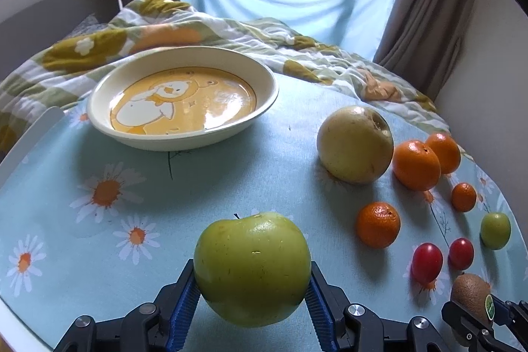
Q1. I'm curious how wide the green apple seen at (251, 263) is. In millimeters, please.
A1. 48

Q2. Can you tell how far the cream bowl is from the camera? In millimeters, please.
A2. 235

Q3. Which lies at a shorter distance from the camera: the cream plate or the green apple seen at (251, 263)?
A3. green apple

